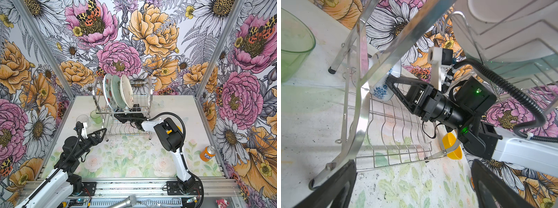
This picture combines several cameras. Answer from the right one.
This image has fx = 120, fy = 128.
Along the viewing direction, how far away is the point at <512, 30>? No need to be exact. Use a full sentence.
The depth at the point at <512, 30> is 12 centimetres.
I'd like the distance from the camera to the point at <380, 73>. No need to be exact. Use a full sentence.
The point at <380, 73> is at a depth of 13 centimetres.
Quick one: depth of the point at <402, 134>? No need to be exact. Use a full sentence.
The camera is separated from the point at <402, 134> by 38 centimetres.
